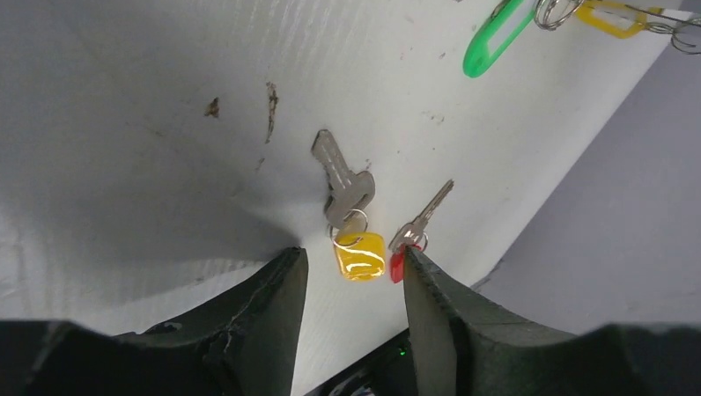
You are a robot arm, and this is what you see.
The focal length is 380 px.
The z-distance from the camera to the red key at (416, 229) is 0.224m.
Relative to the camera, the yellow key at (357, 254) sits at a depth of 0.166m.
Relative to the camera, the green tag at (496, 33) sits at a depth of 0.146m.
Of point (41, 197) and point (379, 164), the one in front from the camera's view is point (41, 197).
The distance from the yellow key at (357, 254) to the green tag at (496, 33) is 0.104m.
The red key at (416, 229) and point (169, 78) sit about 0.173m from each other.
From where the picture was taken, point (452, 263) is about 0.355m away.
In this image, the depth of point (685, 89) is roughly 0.451m.
